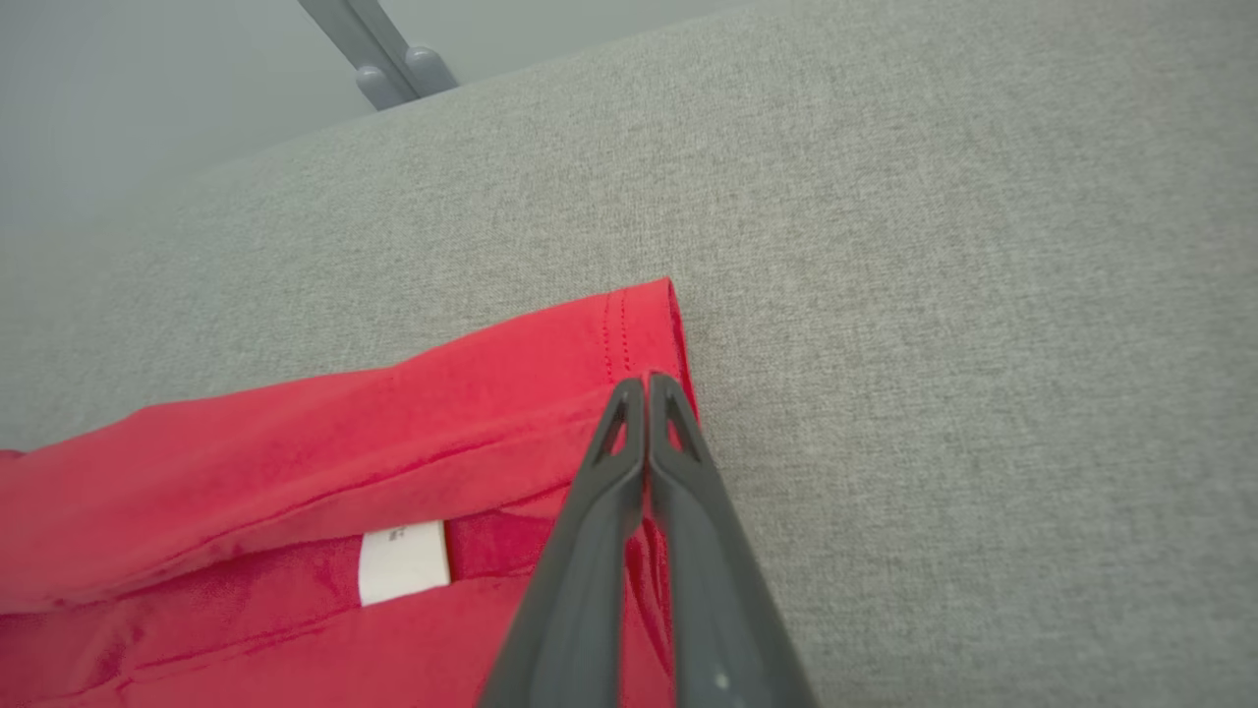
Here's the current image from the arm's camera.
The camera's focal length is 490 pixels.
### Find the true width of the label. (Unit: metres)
roughly 0.018 m

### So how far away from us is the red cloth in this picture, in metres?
roughly 0.143 m

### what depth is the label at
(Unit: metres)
roughly 0.131 m

